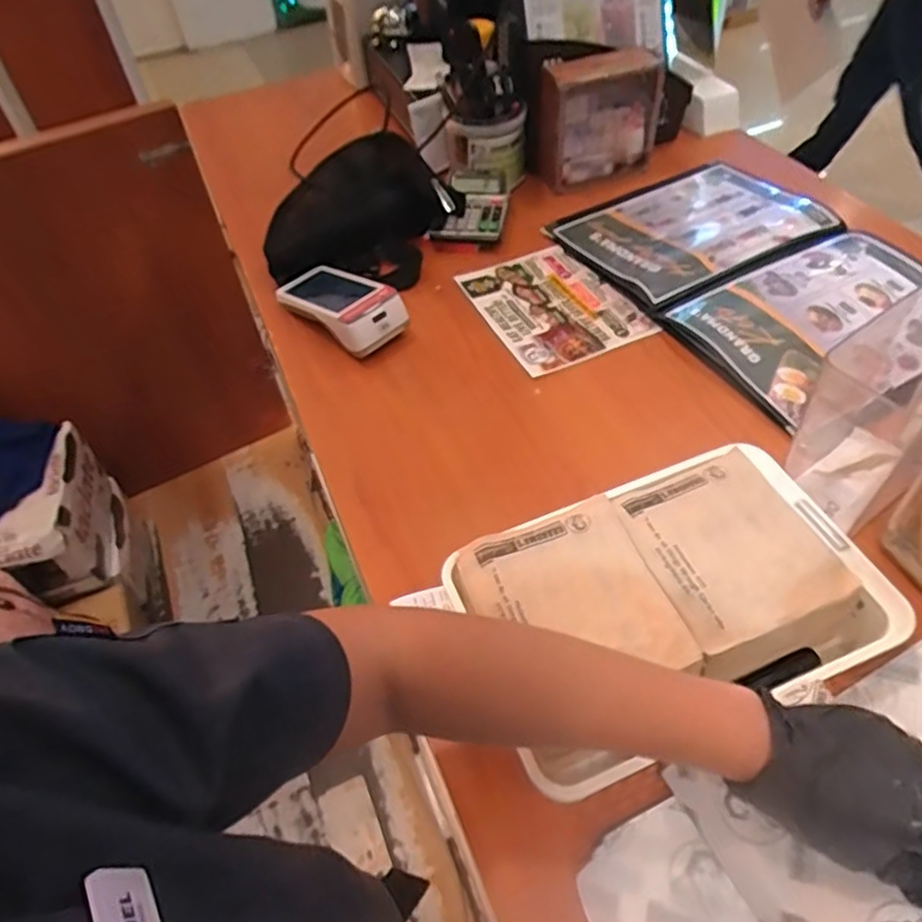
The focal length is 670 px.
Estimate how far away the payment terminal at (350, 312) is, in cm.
78.9
